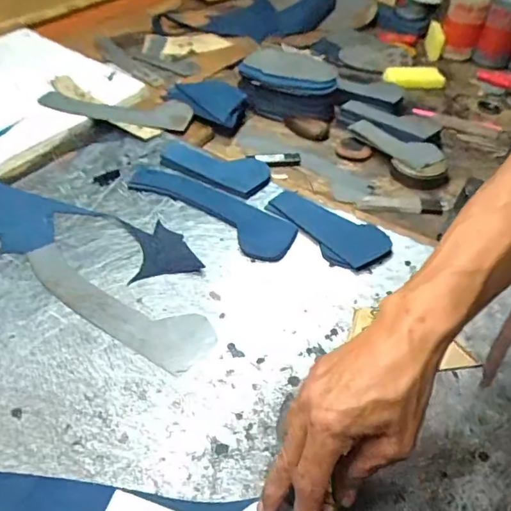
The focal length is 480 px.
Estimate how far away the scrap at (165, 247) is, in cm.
54.4
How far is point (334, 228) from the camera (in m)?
0.562
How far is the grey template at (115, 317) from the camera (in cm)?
48.5
